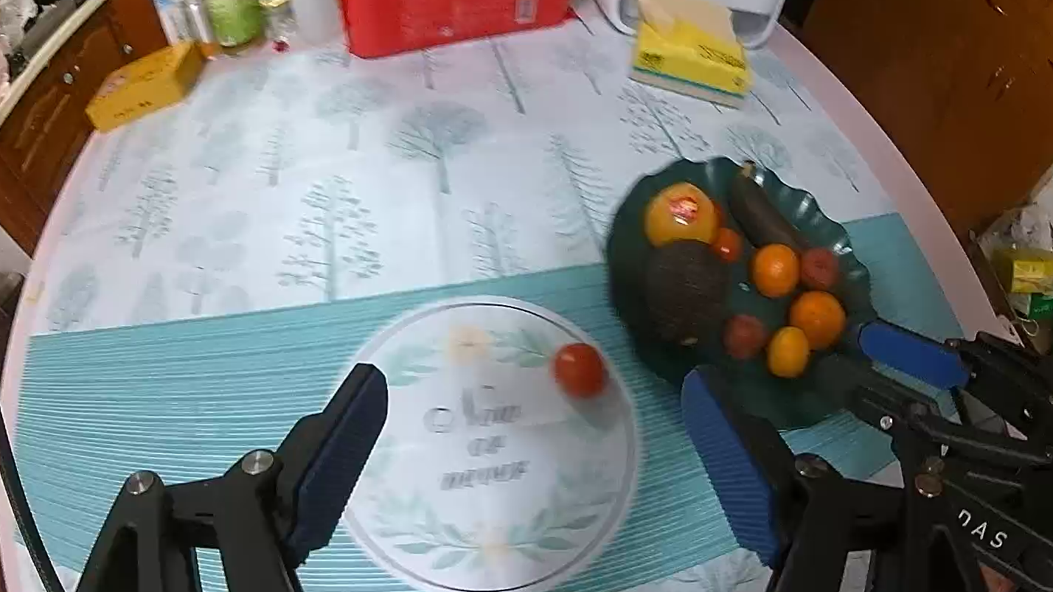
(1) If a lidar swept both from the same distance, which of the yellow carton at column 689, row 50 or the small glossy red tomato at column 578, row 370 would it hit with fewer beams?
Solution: the small glossy red tomato
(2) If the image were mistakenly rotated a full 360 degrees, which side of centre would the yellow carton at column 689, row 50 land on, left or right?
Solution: right
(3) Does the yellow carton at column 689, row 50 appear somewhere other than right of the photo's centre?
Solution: no
